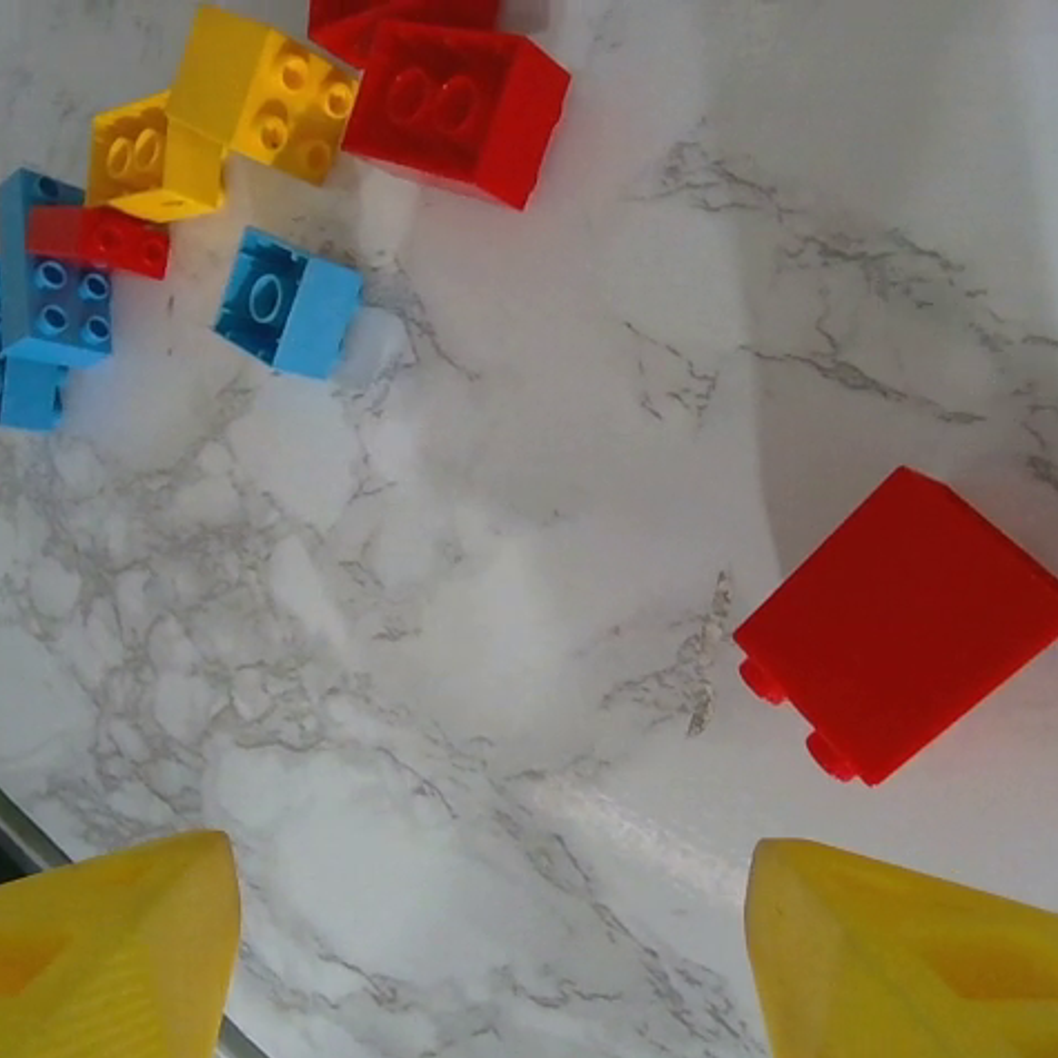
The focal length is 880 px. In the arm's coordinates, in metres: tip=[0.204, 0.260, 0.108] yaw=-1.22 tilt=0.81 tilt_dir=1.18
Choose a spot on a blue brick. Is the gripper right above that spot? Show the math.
Blue brick: pixel (292, 301)
Where the gripper would land: (797, 761)
Error right in the image ≈ -0.124 m
Error up in the image ≈ 0.111 m
Image right, in the arm's axes = (cos(yaw), sin(yaw)) = (cos(-1.22), sin(-1.22)) = (0.344, -0.939)
Image up, in the arm's axes = (-sin(yaw), cos(yaw)) = (0.939, 0.344)
Move = error right × image right + error up × image up = -0.124 × (0.344, -0.939) + 0.111 × (0.939, 0.344) = (0.062, 0.155) m
Goal = tip + move = (0.204, 0.260) + (0.062, 0.155) = (0.266, 0.415) m
Length of the move = √(0.062² + 0.155²) = 0.167 m
Lined up (within 0.02 m)? 0.167 ≥ 0.02, so no
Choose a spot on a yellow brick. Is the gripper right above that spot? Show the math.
Yellow brick: pixel (154, 168)
Where the gripper would land: (797, 761)
Error right in the image ≈ -0.186 m
Error up in the image ≈ 0.166 m
Image right, in the arm's axes = (cos(yaw), sin(yaw)) = (cos(-1.22), sin(-1.22)) = (0.344, -0.939)
Image up, in the arm's axes = (-sin(yaw), cos(yaw)) = (0.939, 0.344)
Move = error right × image right + error up × image up = -0.186 × (0.344, -0.939) + 0.166 × (0.939, 0.344) = (0.092, 0.232) m
Goal = tip + move = (0.204, 0.260) + (0.092, 0.232) = (0.296, 0.492) m
Length of the move = √(0.092² + 0.232²) = 0.250 m
Lined up (within 0.02 m)? 0.250 ≥ 0.02, so no
